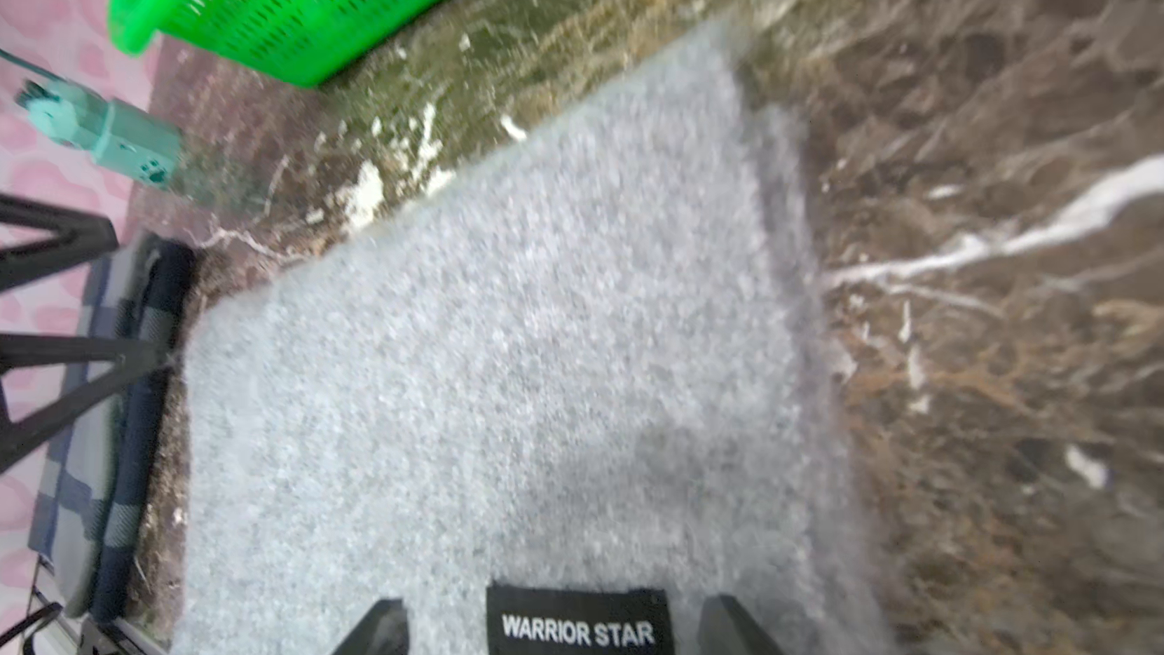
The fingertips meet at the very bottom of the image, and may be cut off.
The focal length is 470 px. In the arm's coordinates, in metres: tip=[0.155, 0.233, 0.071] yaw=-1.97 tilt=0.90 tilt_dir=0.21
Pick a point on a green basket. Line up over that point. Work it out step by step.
Green basket: at (288, 4)
Where the gripper would land: (630, 593)
Gap right in the picture ≈ -0.165 m
Gap up in the picture ≈ 0.247 m
Picture right, in the arm's axes = (cos(yaw), sin(yaw)) = (cos(-1.97), sin(-1.97)) = (-0.389, -0.921)
Picture up, in the arm's axes = (-sin(yaw), cos(yaw)) = (0.921, -0.389)
Move = gap right · picture right + gap up · picture up = -0.165 · (-0.389, -0.921) + 0.247 · (0.921, -0.389) = (0.292, 0.056) m
Target = tip + move = (0.155, 0.233) + (0.292, 0.056) = (0.447, 0.289) m
Distance to move = √(0.292² + 0.056²) = 0.297 m
Lined up before moving (within 0.02 m)? 0.297 ≥ 0.02, so no
